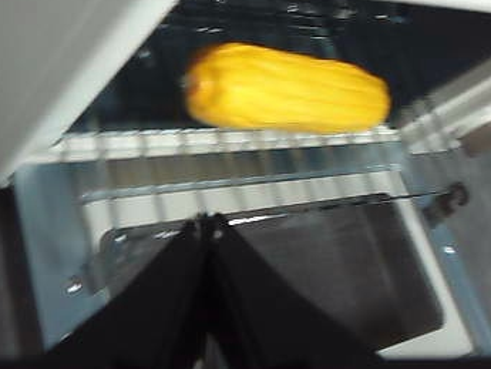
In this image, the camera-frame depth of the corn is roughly 287 mm.
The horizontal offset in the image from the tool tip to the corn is 34 mm to the right.
